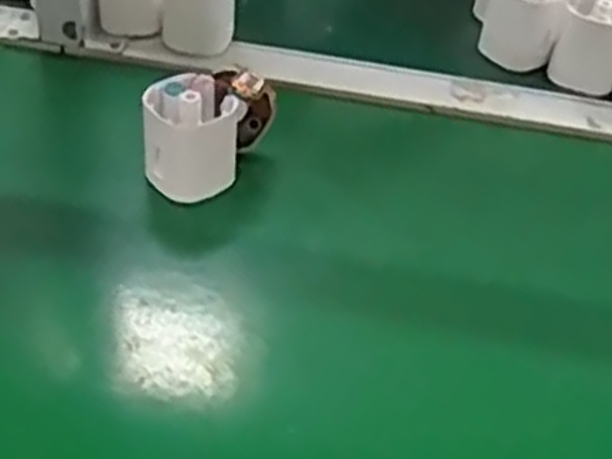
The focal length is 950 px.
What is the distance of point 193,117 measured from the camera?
1.986 feet

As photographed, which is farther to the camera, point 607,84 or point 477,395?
point 607,84

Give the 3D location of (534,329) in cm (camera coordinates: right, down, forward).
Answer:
(15.3, 6.7, 64.3)

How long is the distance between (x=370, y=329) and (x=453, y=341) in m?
0.06

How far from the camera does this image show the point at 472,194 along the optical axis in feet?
3.10

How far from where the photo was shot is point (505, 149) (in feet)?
3.00

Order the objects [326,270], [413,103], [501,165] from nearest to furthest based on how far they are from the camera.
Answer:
[326,270]
[413,103]
[501,165]

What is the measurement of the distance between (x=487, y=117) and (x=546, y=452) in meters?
0.26

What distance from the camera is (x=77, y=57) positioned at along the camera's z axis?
76.2cm

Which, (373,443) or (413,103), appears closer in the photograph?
(373,443)

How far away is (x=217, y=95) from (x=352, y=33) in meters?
0.36

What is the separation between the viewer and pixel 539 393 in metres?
0.65

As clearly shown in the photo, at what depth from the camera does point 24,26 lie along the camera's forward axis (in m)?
0.77

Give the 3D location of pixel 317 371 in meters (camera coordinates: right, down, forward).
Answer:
(0.007, 0.092, 0.612)

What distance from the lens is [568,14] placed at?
739mm

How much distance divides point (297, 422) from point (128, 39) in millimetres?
344

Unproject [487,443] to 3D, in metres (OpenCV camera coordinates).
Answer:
(0.123, 0.145, 0.647)

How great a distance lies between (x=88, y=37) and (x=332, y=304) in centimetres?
31.4

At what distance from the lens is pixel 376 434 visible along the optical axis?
24.86 inches

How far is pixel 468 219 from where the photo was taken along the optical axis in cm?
95.6

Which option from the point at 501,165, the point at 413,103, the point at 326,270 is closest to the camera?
the point at 326,270

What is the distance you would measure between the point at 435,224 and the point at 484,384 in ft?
1.14

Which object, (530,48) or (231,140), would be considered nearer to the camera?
(231,140)
